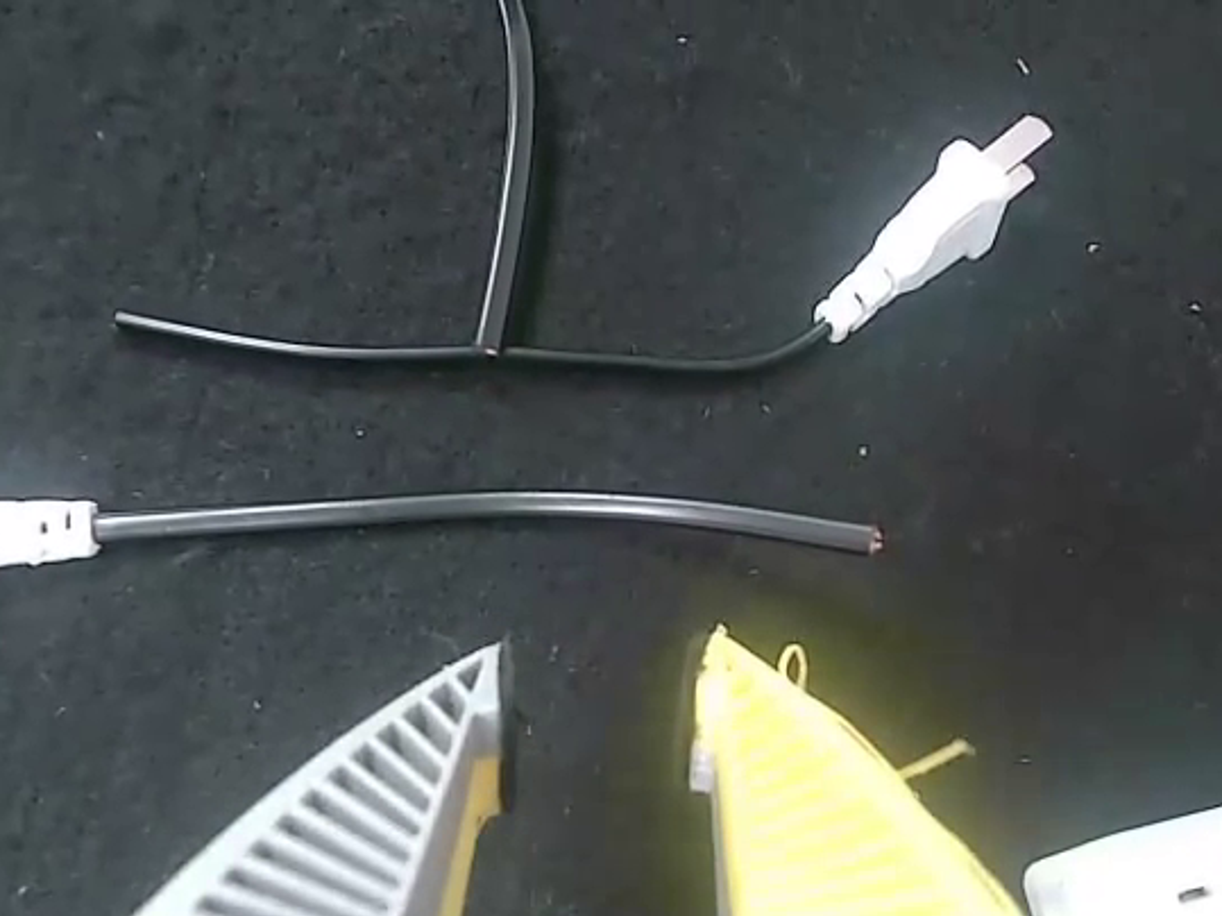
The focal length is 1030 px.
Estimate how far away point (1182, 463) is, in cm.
19.5
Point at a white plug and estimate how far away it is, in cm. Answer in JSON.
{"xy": [946, 225], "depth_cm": 19.1}
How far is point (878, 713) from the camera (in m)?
0.174
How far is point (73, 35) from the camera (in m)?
0.205
